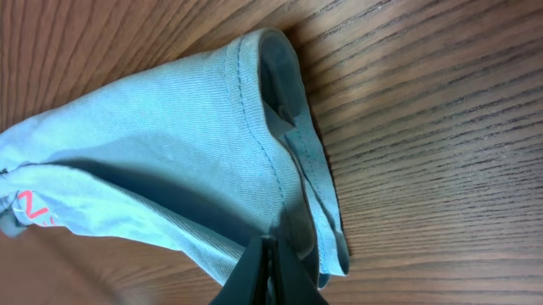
### Report the depth value at the T-shirt near (170, 144).
5.9 inches

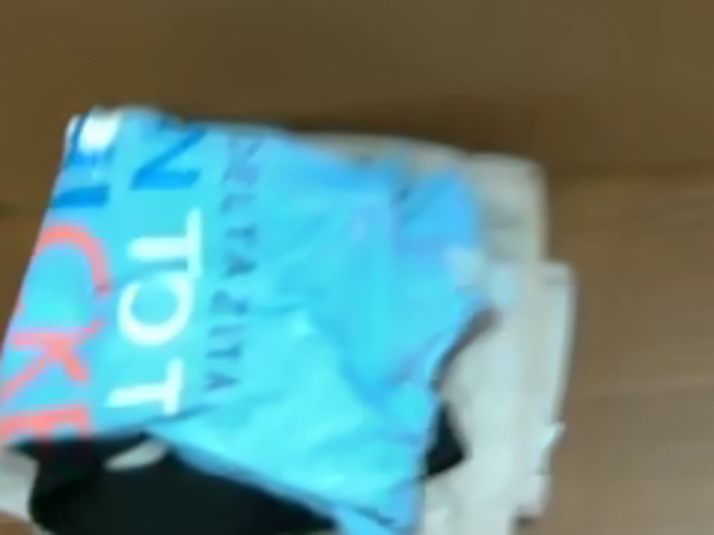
### Report the depth value at the black garment near (162, 500).
18.1 inches

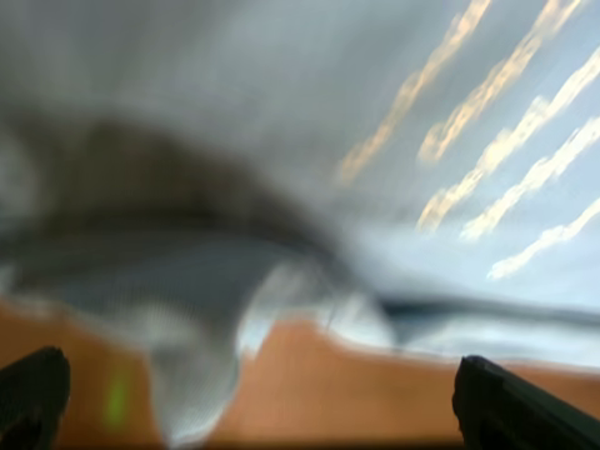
### Report the depth value at the table near (338, 368).
8.8 inches

